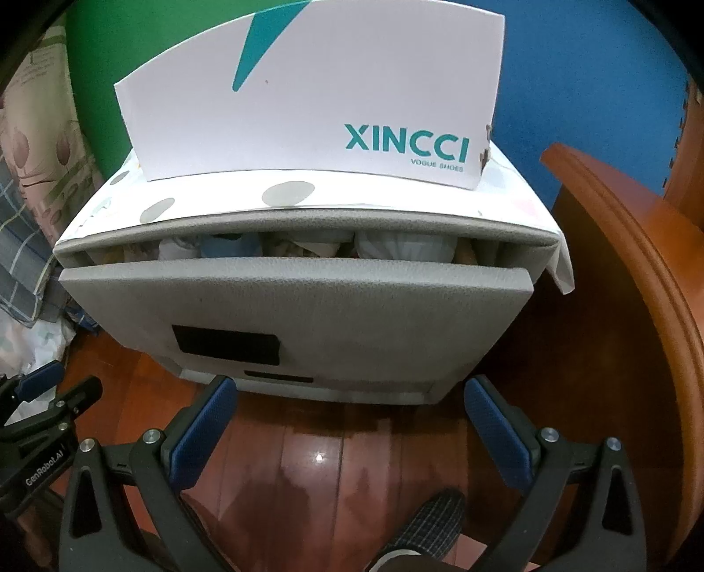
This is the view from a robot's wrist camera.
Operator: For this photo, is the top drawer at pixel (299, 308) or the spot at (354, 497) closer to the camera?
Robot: top drawer at pixel (299, 308)
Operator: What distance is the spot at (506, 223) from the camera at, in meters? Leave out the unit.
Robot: 0.147
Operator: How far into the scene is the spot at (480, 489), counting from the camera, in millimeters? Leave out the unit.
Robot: 426
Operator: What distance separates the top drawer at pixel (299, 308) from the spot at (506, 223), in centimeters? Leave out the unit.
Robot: 15.0
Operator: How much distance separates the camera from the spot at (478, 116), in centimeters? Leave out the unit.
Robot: 12.3
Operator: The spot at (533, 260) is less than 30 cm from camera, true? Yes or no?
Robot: Yes.
